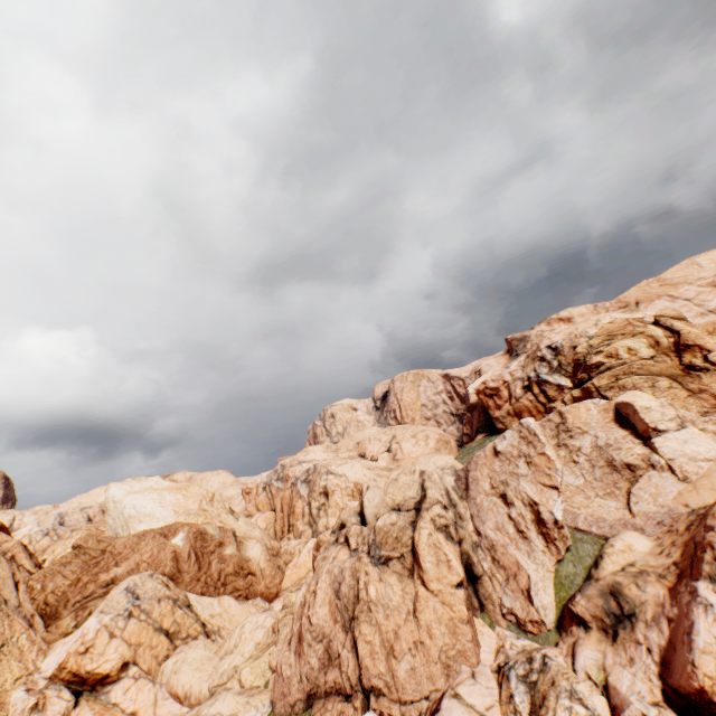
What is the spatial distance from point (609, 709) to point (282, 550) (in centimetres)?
5003

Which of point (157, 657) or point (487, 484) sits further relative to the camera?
point (157, 657)

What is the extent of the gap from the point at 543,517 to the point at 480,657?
6.07 metres

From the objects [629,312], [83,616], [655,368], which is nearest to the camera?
[655,368]

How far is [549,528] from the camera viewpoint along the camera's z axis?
15539 millimetres

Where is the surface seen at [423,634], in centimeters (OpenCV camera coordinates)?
(277, 1170, 1513)

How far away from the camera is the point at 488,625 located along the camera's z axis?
50.6ft

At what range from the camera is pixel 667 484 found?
14.9m

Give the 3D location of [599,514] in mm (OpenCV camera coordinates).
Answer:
(10738, 6951, 15945)

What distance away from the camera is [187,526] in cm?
4016

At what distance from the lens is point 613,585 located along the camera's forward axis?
1270 centimetres

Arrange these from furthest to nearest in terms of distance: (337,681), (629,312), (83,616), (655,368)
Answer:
(629,312)
(83,616)
(655,368)
(337,681)

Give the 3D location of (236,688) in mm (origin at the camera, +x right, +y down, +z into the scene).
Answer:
(-7719, 21023, 22766)

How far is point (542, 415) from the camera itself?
219 feet

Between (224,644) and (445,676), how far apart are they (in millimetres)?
22933

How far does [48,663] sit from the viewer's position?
27484 millimetres

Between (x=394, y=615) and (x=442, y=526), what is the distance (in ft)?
14.6

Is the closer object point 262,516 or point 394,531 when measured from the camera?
point 394,531

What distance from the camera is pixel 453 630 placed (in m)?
14.6

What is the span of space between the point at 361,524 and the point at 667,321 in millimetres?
21552

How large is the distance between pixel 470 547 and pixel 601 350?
527 inches

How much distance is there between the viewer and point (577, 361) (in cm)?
2228

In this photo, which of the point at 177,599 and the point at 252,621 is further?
the point at 177,599
